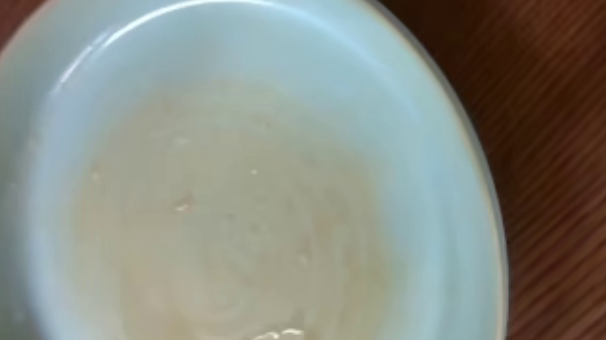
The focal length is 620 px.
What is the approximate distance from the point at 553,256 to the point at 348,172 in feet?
0.20

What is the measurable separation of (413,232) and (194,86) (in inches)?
3.19

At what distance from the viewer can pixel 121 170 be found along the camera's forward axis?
0.21 m

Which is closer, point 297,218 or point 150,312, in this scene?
point 297,218

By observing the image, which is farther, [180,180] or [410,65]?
[180,180]

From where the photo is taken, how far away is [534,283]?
0.16m

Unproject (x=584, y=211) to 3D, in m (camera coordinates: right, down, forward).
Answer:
(0.074, 0.011, 0.155)

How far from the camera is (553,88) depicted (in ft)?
0.52

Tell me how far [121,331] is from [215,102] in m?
0.09

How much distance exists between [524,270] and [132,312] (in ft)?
0.42

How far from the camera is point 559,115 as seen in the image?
0.16 meters

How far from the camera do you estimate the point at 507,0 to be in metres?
0.16

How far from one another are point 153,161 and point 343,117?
6.6cm

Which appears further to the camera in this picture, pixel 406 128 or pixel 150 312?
pixel 150 312

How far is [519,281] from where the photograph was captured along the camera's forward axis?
0.536ft

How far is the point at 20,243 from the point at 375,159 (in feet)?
0.42

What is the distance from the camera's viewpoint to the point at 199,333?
0.21 meters

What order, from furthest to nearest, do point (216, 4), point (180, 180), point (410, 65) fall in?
point (180, 180), point (216, 4), point (410, 65)

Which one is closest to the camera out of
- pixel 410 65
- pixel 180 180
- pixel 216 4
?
pixel 410 65

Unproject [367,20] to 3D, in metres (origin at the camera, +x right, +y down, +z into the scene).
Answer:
(0.017, -0.038, 0.157)

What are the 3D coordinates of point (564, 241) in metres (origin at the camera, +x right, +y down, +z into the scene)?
(0.070, 0.019, 0.158)

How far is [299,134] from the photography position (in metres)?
0.18

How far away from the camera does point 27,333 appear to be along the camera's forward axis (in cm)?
23.1
